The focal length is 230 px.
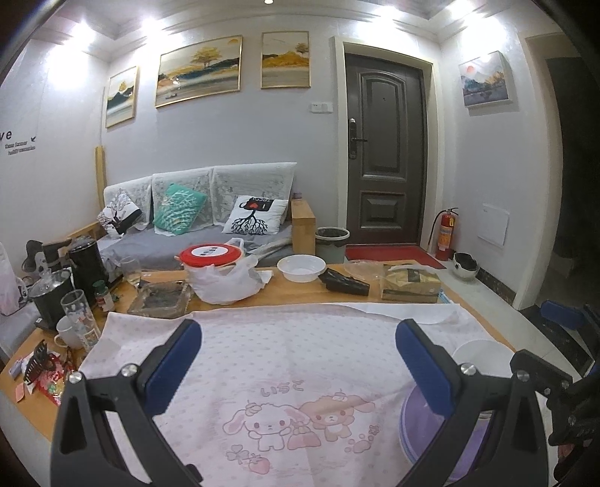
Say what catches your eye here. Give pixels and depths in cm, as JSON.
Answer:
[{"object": "bagged red-lidded container", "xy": [216, 272], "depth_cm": 51.0}, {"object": "wooden table", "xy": [297, 293], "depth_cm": 60.1}, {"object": "sofa", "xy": [195, 224], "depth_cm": 164.2}, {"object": "white bowls", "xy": [481, 351], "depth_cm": 22.1}, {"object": "white bowl", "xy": [302, 267], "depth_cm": 72.5}, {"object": "tray", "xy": [161, 297], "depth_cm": 53.6}]

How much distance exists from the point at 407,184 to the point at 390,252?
71.5 centimetres

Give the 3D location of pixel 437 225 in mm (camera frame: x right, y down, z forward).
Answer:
(1348, -268, 1926)

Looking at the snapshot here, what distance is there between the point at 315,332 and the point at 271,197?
4.519 ft

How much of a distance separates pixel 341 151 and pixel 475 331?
1671 millimetres

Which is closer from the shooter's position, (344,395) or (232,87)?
(344,395)

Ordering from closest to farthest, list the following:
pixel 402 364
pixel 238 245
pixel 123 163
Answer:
pixel 402 364 < pixel 238 245 < pixel 123 163

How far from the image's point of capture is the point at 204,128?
156.6 centimetres

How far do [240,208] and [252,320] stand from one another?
121.4cm

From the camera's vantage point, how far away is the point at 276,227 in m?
1.500

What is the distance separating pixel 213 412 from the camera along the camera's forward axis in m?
0.265

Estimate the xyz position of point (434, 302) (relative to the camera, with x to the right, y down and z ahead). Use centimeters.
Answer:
(35.2, 12.9, 51.3)

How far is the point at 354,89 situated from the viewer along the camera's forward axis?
5.492ft

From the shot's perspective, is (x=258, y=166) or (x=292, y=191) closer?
(x=258, y=166)

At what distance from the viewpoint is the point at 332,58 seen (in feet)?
4.565

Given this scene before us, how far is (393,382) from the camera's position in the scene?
314mm

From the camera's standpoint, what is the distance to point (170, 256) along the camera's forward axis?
1169 mm

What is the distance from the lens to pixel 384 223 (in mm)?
2192
